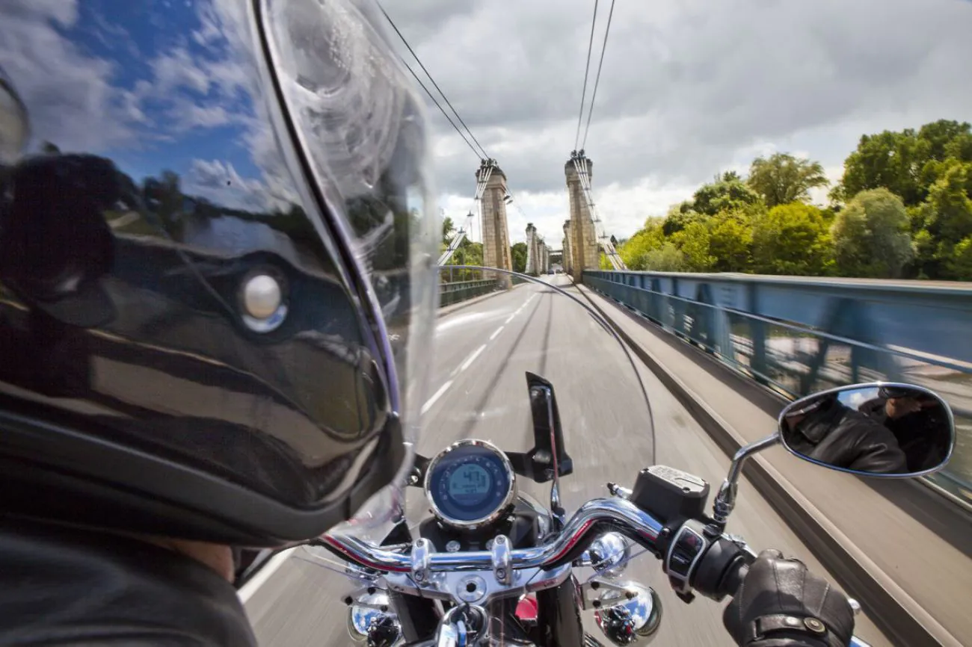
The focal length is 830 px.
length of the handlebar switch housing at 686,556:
69 mm
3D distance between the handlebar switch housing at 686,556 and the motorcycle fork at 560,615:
231 mm
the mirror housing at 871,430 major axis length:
165 mm
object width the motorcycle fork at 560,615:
47 mm
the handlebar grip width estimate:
40 mm
